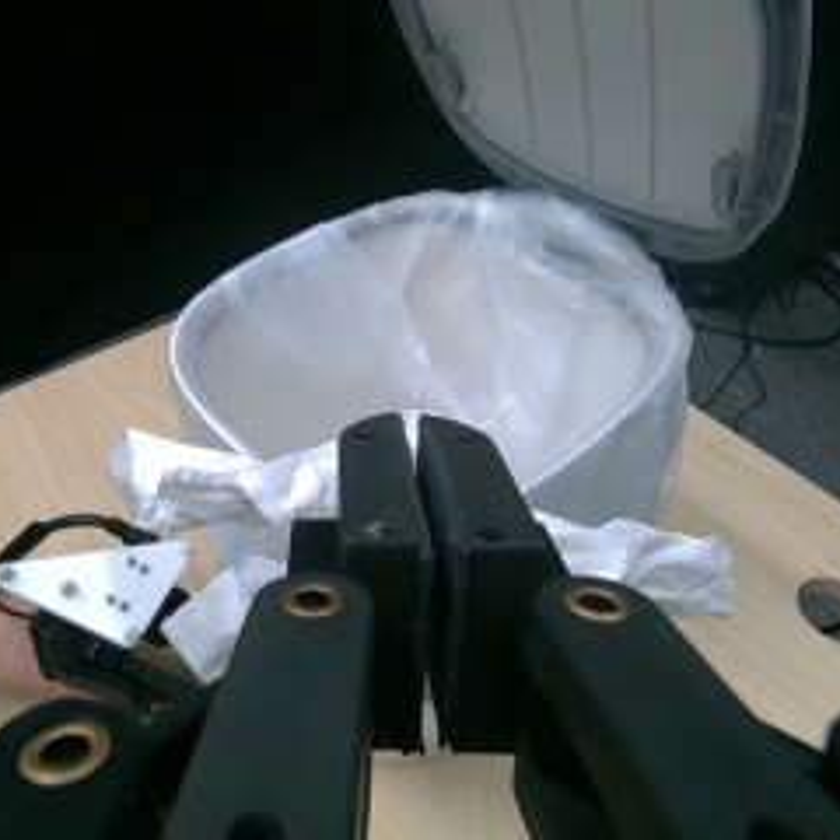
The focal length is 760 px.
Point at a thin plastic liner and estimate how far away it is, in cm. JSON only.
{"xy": [474, 306], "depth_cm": 41.8}
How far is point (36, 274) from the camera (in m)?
1.388
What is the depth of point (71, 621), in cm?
34.7
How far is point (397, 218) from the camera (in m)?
0.400
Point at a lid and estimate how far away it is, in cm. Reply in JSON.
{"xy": [624, 103], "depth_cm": 29.9}
